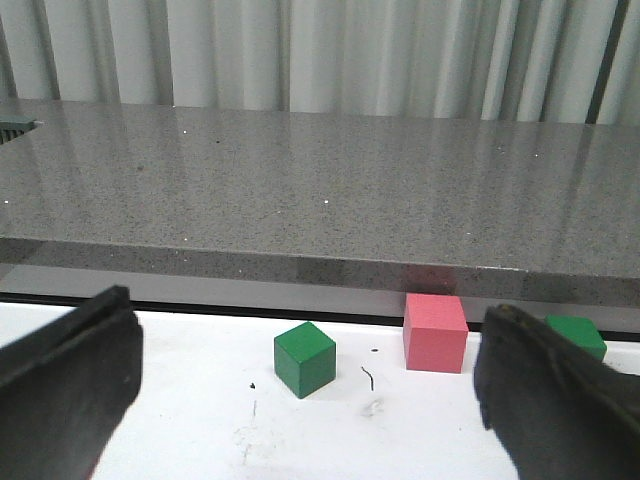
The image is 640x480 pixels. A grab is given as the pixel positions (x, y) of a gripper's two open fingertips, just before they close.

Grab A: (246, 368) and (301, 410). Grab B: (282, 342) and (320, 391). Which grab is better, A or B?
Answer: B

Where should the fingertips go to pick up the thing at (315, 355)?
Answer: [[266, 361], [343, 360]]

